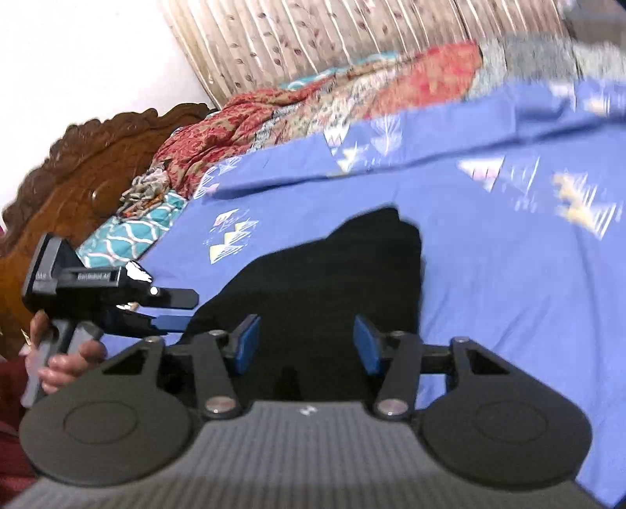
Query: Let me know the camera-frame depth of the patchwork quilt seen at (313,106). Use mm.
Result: The camera is 802 millimeters from the patchwork quilt seen at (313,106).
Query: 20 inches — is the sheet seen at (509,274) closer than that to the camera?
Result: yes
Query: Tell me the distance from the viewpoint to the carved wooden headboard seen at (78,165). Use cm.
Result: The depth is 94.7 centimeters.
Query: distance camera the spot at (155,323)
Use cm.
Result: Close to 27.3 centimeters.
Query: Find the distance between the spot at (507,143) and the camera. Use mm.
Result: Depth: 384 millimeters.
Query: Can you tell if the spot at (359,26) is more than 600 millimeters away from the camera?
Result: yes
